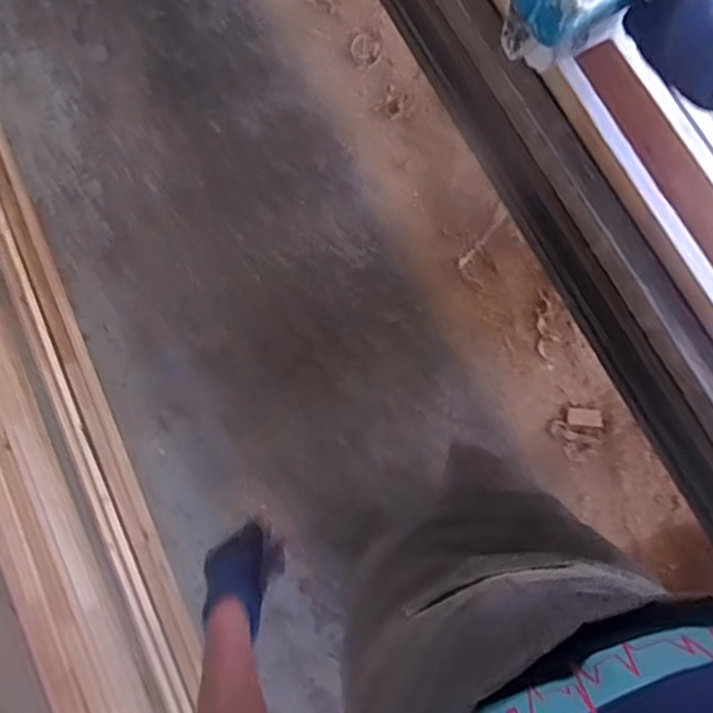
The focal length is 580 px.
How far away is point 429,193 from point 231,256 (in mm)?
536

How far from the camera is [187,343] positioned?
1449 mm

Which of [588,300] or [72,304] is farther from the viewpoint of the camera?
[72,304]

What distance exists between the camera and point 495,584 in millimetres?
455

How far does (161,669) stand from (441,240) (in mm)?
1215

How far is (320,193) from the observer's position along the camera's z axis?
4.984ft

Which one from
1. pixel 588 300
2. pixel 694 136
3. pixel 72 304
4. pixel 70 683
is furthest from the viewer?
pixel 72 304

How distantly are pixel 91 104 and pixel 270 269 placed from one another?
70.9 cm

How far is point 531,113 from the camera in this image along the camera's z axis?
62.1cm

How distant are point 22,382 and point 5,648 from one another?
59.7cm

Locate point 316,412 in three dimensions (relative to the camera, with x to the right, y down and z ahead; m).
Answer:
(-0.098, 0.139, 1.438)

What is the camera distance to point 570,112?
2.000 feet

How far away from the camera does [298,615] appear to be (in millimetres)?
1343

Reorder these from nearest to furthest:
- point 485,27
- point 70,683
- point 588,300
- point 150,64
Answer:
point 485,27, point 588,300, point 70,683, point 150,64

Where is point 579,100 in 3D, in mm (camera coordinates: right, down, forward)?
(221, -253, 576)

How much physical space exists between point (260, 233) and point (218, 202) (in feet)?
0.450

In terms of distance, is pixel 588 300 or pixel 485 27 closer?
pixel 485 27

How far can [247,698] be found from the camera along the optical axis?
0.508 meters

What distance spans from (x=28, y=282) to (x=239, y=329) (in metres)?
0.540

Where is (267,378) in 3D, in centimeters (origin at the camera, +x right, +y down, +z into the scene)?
(-22.1, 5.6, 144.8)

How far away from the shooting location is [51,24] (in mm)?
1663

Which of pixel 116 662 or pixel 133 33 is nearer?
pixel 116 662

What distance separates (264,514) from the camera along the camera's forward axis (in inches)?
53.68
